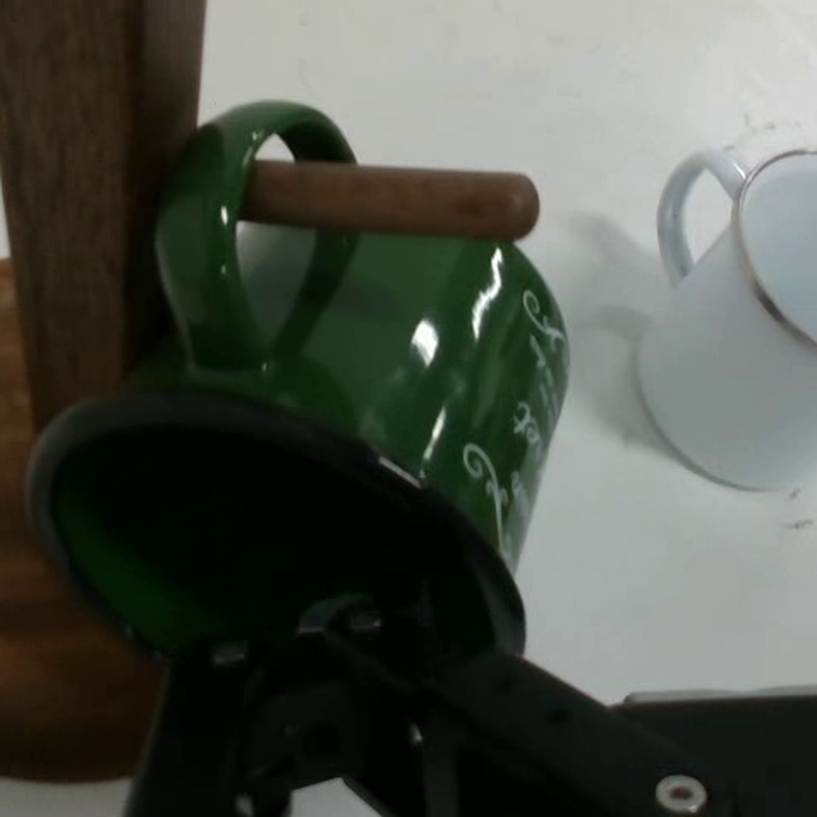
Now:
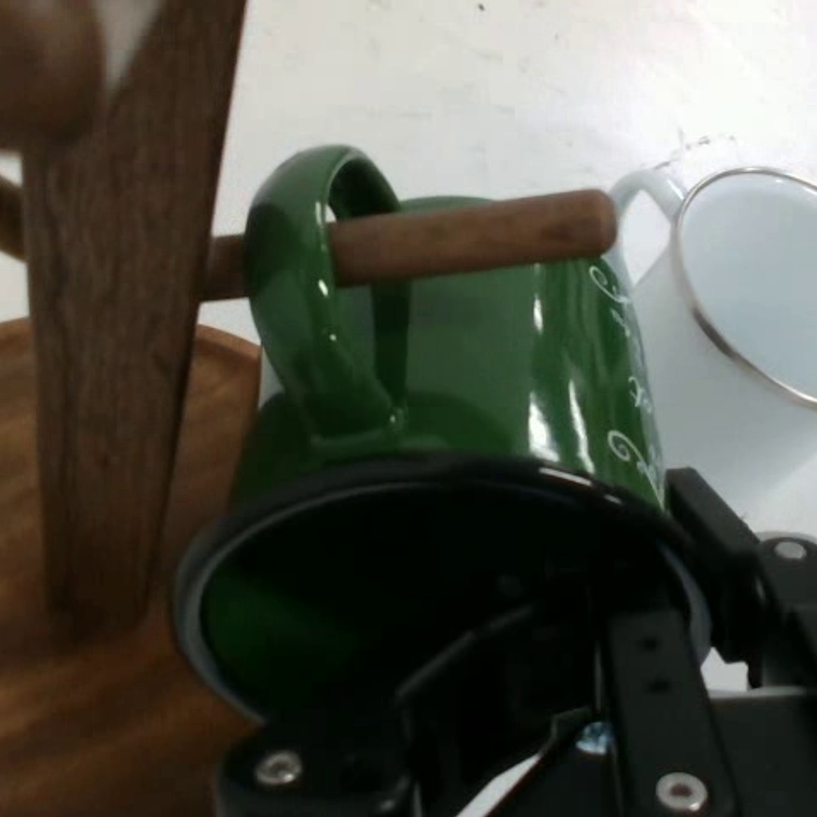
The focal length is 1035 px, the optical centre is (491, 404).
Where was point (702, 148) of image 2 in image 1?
[768, 132]
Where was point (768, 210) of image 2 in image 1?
out of view
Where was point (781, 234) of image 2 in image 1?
out of view
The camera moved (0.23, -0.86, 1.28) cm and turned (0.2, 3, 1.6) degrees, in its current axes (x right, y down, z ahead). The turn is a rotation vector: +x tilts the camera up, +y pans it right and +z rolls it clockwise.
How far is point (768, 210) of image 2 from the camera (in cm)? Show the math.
In image 1: out of view, so can't triangulate
Depth by eye ≈ 31.6 cm
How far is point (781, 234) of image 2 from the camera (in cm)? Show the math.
In image 1: out of view, so can't triangulate
Depth by eye ≈ 32.0 cm
